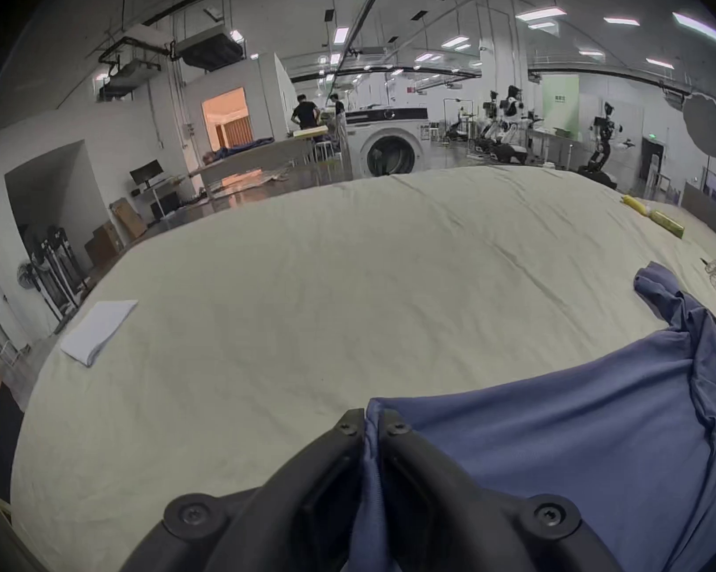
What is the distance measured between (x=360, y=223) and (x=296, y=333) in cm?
26.6

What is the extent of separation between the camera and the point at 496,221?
1.316 ft

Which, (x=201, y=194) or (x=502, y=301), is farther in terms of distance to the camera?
(x=201, y=194)

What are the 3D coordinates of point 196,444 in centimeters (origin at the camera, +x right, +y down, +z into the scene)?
(-13.7, 12.9, 15.2)

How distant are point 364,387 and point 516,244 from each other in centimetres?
31.2

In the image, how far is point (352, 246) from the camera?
0.38 m

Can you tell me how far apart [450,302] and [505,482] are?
0.19m

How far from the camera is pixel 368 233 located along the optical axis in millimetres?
407

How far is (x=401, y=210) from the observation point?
18.90 inches

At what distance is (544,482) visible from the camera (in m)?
0.08

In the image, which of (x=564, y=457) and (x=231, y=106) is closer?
(x=564, y=457)

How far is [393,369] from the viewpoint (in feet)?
0.65

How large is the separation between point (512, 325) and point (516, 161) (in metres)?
5.14

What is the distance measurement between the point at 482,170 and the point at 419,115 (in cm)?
106.9

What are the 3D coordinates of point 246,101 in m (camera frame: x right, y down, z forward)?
(-2.697, -4.482, 4.614)

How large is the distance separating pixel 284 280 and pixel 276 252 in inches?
3.69

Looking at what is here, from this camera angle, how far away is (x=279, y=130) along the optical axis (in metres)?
5.22

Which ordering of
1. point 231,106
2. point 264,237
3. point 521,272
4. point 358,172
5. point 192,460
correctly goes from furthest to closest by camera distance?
point 231,106, point 358,172, point 264,237, point 521,272, point 192,460

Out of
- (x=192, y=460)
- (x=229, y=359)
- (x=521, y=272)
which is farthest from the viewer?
(x=521, y=272)

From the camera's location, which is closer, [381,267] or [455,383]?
[455,383]

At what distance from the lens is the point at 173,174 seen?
4512mm

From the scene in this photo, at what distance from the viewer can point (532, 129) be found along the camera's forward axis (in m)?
3.48

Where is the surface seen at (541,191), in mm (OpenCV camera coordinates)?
(504, -274, 542)
